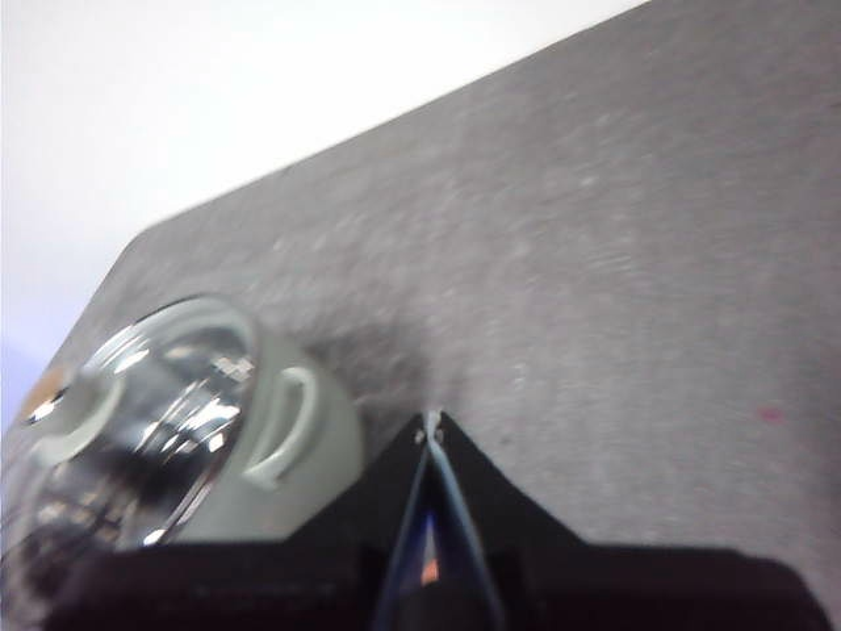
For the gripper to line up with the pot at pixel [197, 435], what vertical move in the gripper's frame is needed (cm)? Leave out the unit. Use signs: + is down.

20

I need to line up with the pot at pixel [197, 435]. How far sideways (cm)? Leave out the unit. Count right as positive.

-19

